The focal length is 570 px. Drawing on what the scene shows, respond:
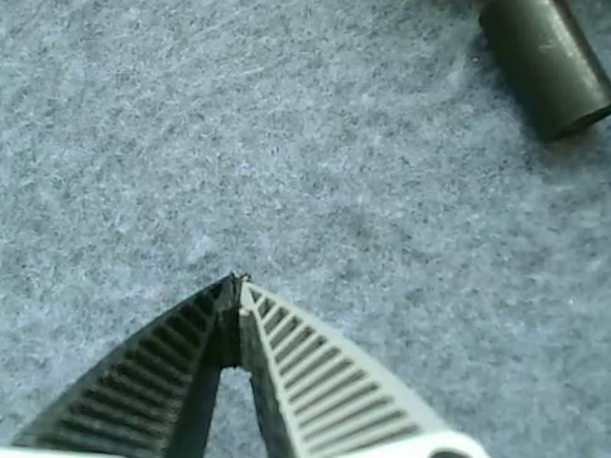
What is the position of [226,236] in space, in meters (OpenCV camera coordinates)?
(-0.021, 0.002, 0.153)

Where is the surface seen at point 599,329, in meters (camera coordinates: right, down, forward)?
(0.066, 0.023, 0.135)

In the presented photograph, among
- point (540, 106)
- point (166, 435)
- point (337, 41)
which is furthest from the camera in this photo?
point (337, 41)

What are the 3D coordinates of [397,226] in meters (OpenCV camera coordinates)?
(0.023, -0.001, 0.145)

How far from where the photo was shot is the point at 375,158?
148mm

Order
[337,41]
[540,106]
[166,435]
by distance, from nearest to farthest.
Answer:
[166,435], [540,106], [337,41]

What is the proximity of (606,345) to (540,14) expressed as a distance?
75 millimetres

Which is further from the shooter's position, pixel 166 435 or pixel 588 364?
pixel 588 364

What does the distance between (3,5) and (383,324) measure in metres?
0.15

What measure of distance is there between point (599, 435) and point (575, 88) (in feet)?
0.25

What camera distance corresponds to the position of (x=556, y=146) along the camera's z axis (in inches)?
5.52

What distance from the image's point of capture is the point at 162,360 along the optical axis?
0.10m

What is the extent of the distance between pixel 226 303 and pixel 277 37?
0.08 meters

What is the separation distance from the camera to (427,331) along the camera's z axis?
0.463ft

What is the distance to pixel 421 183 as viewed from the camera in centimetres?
14.5

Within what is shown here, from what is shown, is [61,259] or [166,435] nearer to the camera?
[166,435]

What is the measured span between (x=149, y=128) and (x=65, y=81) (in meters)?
0.03

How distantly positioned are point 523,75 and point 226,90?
7.6 cm

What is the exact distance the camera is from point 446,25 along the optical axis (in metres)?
0.15

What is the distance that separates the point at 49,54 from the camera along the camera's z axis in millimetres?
170

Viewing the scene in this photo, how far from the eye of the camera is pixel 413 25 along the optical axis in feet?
0.49

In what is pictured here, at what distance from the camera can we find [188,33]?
0.530 ft

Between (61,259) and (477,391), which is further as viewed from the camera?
(61,259)
